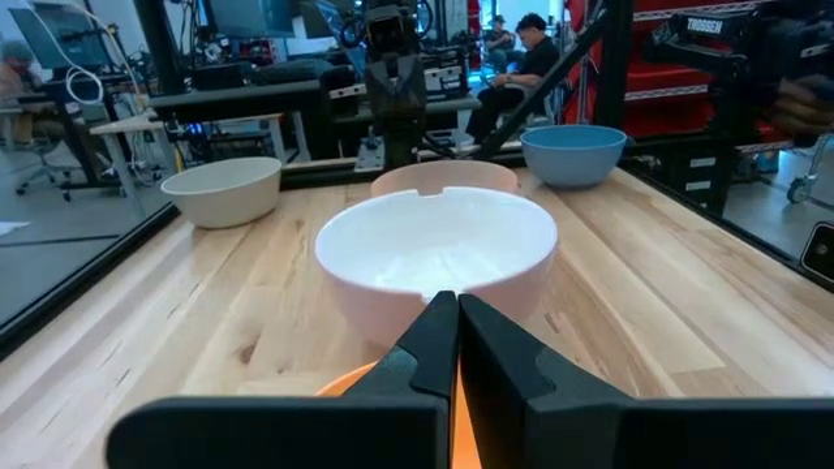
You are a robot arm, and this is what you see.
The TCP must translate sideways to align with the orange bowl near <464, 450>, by 1.5 cm right.
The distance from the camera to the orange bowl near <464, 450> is 24.4 cm.
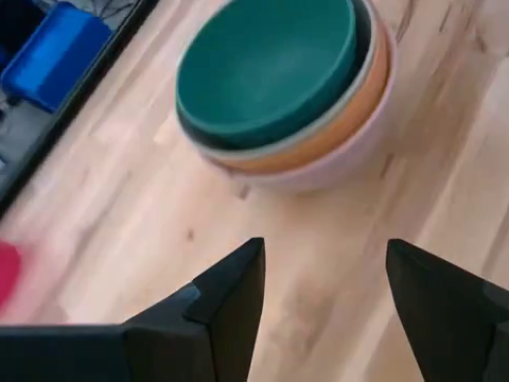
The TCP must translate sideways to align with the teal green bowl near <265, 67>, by 3.8 cm left.
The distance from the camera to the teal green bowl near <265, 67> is 28.9 cm.
